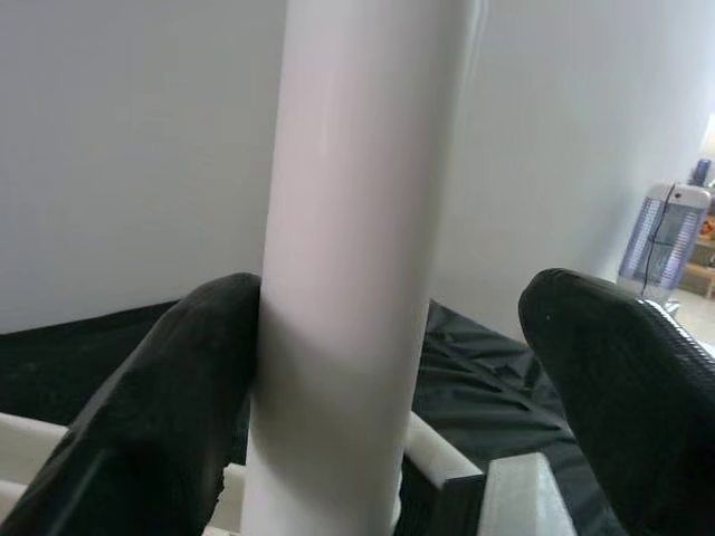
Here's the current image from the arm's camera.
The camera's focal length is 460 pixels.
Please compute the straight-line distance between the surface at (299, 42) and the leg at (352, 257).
1.5 inches
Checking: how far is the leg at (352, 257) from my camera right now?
3.0 inches
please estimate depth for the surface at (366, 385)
3.1 inches
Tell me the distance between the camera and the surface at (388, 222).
3.0 inches
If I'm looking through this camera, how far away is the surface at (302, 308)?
3.1 inches
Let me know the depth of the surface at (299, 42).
3.0 inches
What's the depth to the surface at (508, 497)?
2.5 inches
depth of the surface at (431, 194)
3.1 inches
